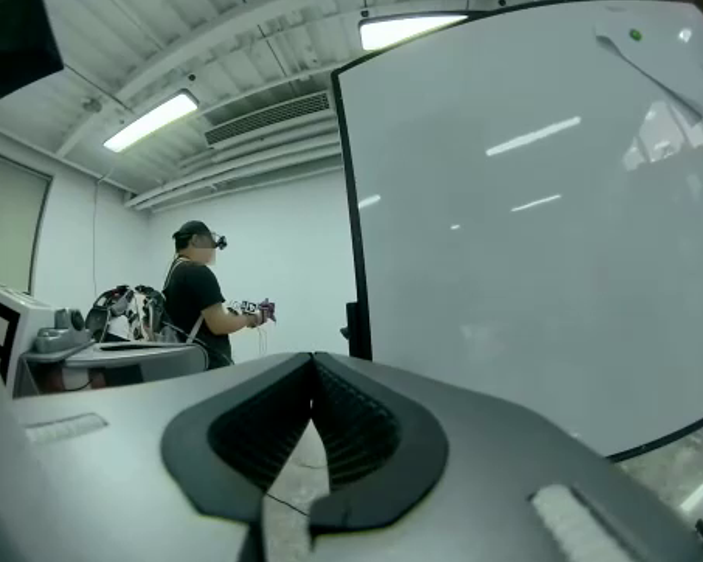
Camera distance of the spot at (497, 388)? Approx. 34.5 cm.
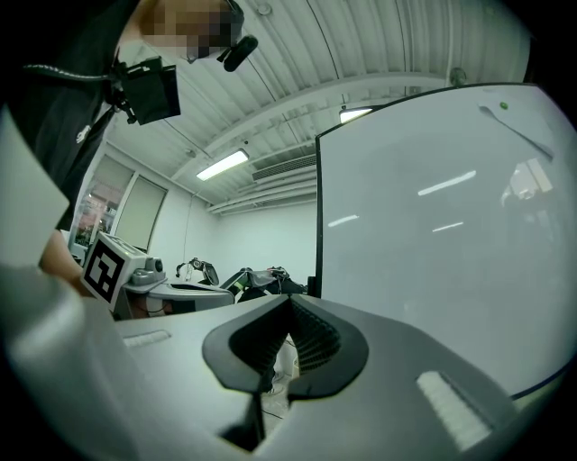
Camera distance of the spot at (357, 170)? Approx. 36.3 cm.
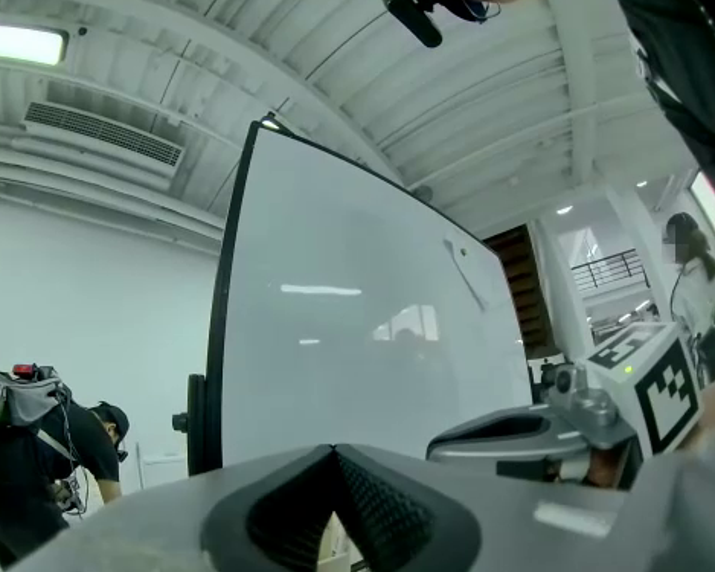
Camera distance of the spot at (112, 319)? Approx. 119.7 cm.
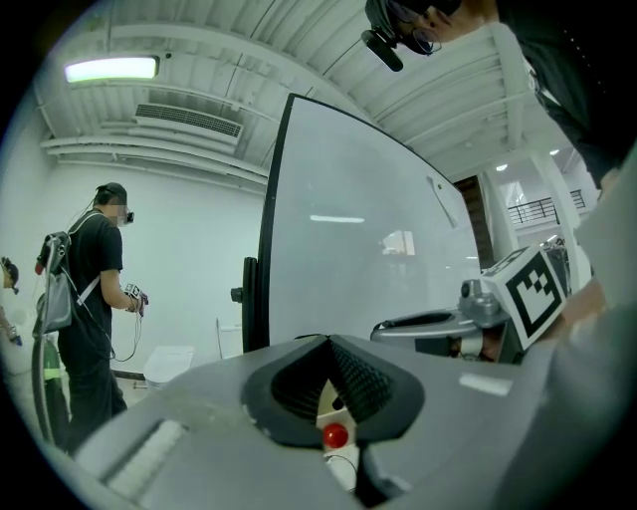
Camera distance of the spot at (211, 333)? Approx. 149.2 cm.
